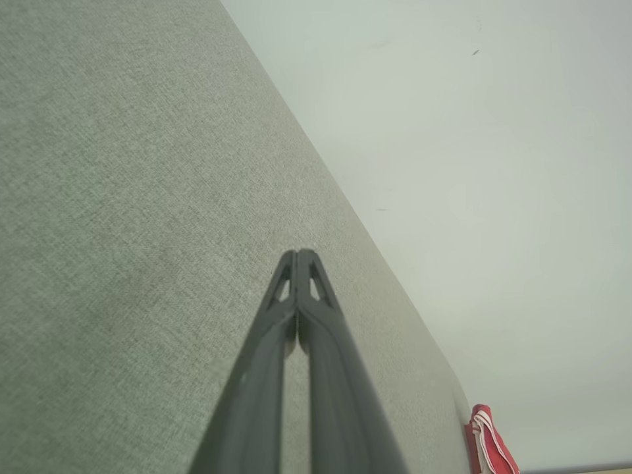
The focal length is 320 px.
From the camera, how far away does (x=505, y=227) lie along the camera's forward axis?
658 mm

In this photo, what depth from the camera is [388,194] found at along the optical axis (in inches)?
25.34

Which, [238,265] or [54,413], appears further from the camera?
[238,265]

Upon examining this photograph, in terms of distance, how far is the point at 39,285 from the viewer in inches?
4.74

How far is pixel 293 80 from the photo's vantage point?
55.1 centimetres

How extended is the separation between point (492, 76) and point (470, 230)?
0.28m

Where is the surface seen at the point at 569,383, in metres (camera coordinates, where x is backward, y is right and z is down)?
(-0.815, 0.648, 0.374)

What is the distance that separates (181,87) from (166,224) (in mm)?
139

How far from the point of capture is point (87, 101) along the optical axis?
0.17 metres

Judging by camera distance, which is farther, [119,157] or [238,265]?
[238,265]

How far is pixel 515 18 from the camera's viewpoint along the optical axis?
48.5cm

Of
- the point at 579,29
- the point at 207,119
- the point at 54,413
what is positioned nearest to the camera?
the point at 54,413

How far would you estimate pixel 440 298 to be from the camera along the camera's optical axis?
76.1cm

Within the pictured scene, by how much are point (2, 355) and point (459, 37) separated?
626 mm

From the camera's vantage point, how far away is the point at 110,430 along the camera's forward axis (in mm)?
124

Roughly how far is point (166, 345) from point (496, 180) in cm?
63.1

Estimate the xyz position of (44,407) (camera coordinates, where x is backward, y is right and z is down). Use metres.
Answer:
(-0.108, -0.104, 0.065)

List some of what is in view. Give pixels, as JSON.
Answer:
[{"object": "garment", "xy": [488, 444]}]
